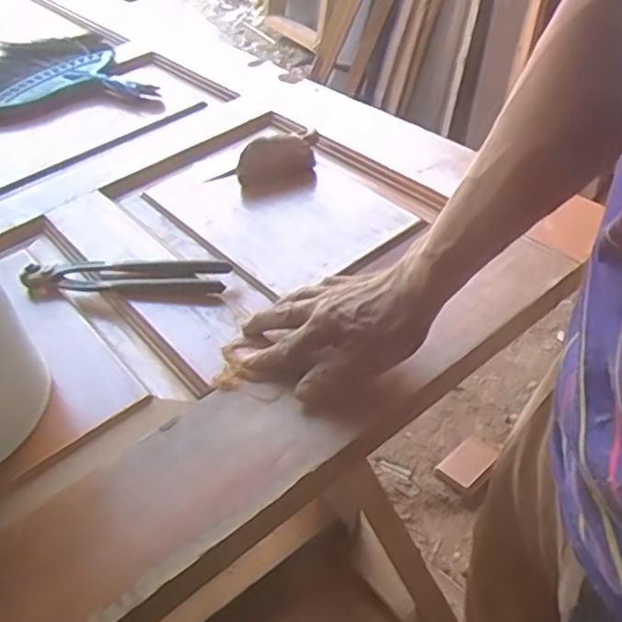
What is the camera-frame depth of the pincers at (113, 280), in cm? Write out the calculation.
Edges: (20, 273), (229, 273)
Physical size parallel to the image plane ≈ 21.5 cm
Apparent size = 229 − 20 = 209 px
Focal length ≈ 650 px
Depth = focal length × physical size ÷ apparent size = 650 × 21.5 ÷ 209 = 66.9 cm
